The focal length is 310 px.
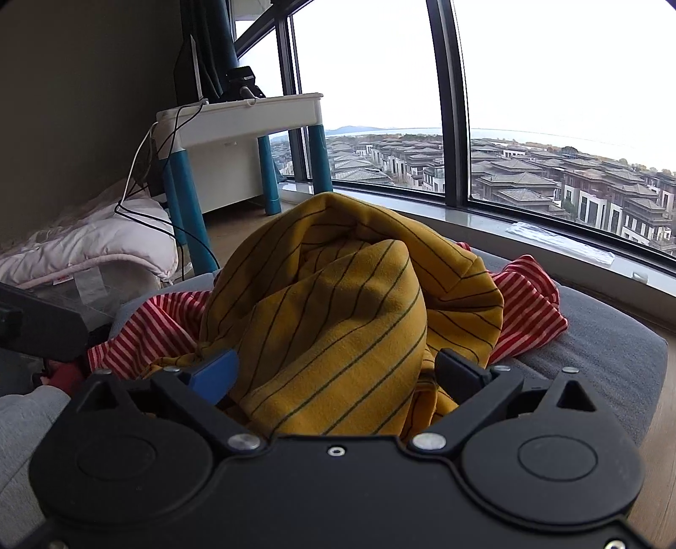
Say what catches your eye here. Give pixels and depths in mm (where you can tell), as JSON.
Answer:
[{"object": "grey cushion", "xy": [600, 359]}, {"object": "curved window", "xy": [549, 106]}, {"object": "pale quilt", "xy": [85, 245], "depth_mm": 371}, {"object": "mustard striped garment", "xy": [355, 304]}, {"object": "red-and-white striped garment", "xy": [528, 304], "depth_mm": 254}]

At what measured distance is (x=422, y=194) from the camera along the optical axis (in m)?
0.944

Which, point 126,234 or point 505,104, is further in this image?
point 505,104

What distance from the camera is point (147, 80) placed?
148.6 centimetres

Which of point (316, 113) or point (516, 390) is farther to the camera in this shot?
point (316, 113)

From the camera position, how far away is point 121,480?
0.120ft

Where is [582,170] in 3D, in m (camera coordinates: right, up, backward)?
(0.556, 0.227, -0.505)

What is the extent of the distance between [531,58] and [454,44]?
0.222 meters

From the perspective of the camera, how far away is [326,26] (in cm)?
100.0

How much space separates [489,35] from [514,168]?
0.363 m

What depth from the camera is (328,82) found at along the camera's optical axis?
112.4 cm

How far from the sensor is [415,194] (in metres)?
0.975

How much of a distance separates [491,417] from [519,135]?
0.779 meters

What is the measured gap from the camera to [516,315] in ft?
0.833

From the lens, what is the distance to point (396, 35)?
0.786 metres

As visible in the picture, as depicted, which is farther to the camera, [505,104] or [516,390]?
[505,104]

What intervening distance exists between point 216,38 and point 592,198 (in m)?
1.793

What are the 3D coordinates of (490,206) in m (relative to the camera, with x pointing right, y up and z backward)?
(0.414, 0.175, -0.737)
